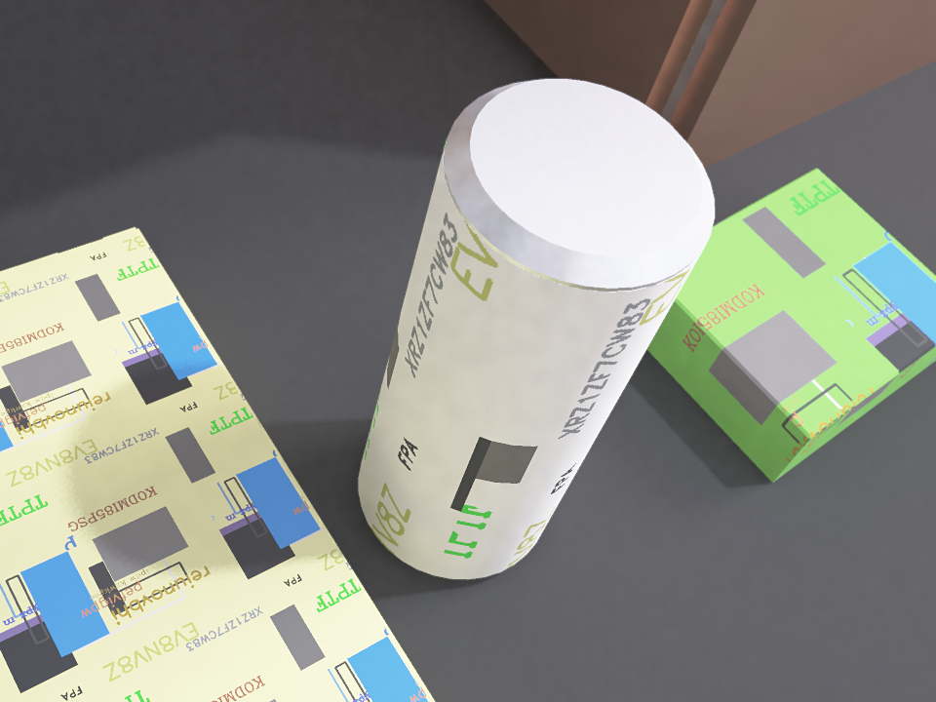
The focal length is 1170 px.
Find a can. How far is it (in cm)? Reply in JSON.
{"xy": [525, 316], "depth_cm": 21.5}
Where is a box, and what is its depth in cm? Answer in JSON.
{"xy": [798, 322], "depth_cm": 35.3}
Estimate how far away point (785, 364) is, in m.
0.342
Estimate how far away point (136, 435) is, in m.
0.283
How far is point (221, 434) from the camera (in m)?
0.288
